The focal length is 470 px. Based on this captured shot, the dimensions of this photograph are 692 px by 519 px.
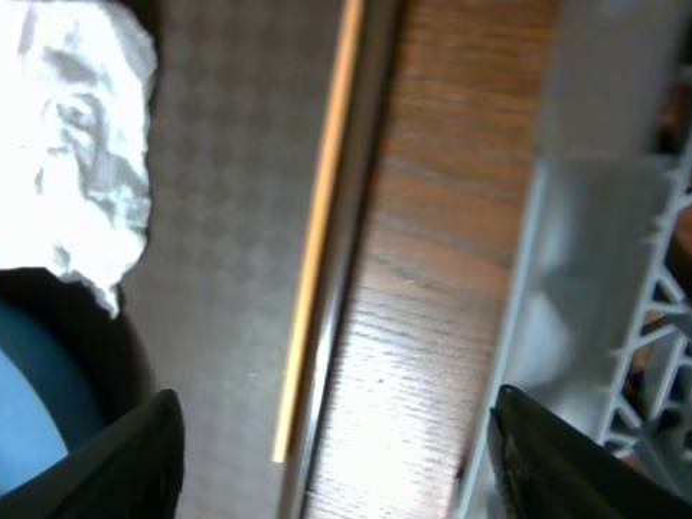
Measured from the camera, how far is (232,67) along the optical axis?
8.00 inches

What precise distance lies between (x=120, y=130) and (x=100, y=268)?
7.3cm

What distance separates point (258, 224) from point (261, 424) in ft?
0.353

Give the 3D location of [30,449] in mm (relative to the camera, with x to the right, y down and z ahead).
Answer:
(-206, 124, 295)

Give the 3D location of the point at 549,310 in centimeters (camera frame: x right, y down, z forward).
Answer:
(8.3, 2.1, 19.3)

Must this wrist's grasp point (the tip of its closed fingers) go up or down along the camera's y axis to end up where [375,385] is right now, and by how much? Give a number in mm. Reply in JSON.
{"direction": "down", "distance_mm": 26}

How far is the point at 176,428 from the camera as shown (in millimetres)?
91

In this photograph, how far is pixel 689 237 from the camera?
174 millimetres

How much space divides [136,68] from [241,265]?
0.328ft

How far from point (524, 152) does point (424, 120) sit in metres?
0.041

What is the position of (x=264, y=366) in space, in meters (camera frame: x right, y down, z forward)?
(-0.042, 0.055, 0.237)

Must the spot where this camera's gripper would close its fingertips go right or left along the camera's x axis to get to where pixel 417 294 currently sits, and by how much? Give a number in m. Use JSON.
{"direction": "right", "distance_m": 0.035}

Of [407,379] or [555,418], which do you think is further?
[407,379]

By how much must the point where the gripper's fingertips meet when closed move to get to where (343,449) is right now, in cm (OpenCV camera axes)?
(0.3, 6.2, 14.3)

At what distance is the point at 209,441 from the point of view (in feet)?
0.845

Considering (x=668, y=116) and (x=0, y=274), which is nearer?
(x=668, y=116)

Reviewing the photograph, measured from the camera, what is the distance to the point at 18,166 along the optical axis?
0.662 ft

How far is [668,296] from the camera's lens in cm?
17.6

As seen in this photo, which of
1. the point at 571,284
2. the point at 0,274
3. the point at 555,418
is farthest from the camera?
the point at 0,274

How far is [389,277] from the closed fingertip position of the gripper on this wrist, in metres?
0.122

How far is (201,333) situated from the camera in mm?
242

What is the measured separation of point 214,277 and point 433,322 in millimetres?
108

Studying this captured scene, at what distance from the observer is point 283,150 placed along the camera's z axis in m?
0.207

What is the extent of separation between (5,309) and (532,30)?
283mm

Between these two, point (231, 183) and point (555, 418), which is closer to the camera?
point (555, 418)

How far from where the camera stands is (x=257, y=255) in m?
0.223

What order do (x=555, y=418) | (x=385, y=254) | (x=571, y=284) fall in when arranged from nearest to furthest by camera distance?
1. (x=555, y=418)
2. (x=571, y=284)
3. (x=385, y=254)
